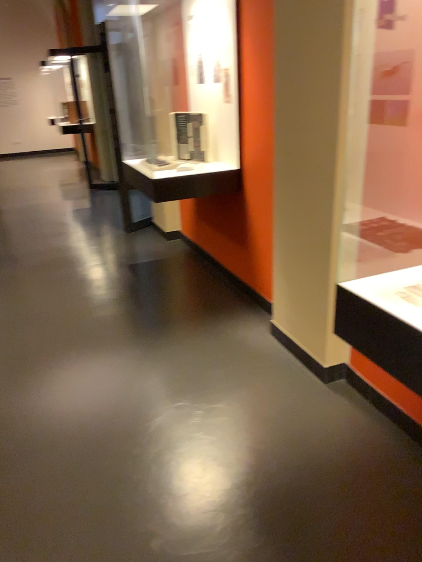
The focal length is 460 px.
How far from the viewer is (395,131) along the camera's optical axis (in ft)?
5.43

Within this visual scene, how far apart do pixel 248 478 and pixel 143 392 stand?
0.75 metres

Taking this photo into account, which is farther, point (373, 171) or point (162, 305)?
point (162, 305)

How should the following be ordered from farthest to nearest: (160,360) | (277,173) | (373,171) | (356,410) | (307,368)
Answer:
(160,360) > (307,368) > (277,173) > (356,410) > (373,171)

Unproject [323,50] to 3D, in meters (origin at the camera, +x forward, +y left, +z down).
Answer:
(1.81, -0.44, -0.87)

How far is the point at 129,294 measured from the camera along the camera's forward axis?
3455 millimetres

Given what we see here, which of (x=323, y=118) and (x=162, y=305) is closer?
(x=323, y=118)

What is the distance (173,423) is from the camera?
208 centimetres

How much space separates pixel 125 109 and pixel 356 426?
3.79 metres

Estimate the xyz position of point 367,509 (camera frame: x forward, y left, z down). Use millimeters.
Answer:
(1619, -547, 818)

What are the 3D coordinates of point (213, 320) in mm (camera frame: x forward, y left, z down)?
(2984, -20, 294)

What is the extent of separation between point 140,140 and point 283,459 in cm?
362

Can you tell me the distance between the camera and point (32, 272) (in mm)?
4000

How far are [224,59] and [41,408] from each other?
2.26 m

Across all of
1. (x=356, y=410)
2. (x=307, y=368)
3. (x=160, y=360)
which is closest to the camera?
(x=356, y=410)

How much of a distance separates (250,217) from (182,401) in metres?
1.24

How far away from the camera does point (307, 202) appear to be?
2117 mm

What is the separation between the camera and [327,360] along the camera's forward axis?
7.55ft

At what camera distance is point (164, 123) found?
3.52 metres

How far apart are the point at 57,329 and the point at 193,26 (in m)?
2.21

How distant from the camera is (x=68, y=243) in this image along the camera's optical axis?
15.3 feet

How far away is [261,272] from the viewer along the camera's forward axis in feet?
9.36

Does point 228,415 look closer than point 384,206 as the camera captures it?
No
